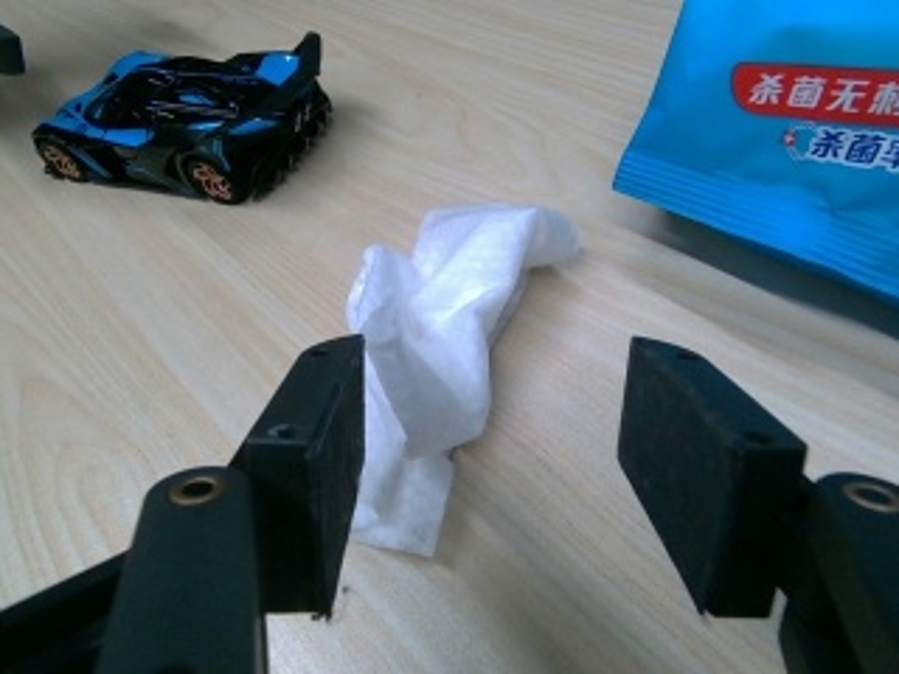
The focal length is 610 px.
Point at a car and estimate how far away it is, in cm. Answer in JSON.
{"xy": [192, 127], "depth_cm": 22.7}
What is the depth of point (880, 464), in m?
0.127
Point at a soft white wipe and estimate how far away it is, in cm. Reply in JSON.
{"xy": [434, 301], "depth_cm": 15.7}
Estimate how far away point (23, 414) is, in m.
0.191
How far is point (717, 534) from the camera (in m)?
0.070
